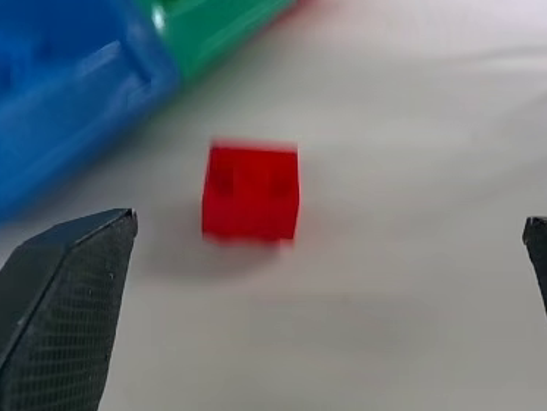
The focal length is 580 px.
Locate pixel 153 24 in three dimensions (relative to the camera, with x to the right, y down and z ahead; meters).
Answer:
(-0.044, -0.067, 0.214)

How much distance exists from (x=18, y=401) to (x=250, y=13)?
0.235 meters

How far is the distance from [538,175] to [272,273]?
13.2cm

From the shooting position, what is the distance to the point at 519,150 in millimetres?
257

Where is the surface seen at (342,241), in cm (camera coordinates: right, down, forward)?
(2.4, 1.3, 20.3)

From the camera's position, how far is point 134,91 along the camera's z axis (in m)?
0.203

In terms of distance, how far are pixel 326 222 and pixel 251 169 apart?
3.6 centimetres

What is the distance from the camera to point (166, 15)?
224mm

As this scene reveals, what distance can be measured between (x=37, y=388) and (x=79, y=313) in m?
0.013

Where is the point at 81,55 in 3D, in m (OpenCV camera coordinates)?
(-0.074, -0.058, 0.223)

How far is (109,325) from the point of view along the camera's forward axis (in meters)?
0.089

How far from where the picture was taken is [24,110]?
0.561ft

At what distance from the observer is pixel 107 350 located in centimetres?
8.9

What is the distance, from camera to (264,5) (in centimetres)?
28.1

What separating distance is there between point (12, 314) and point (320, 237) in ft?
0.478

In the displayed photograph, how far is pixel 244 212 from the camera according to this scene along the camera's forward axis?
184 millimetres

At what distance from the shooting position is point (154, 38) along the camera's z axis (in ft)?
0.697
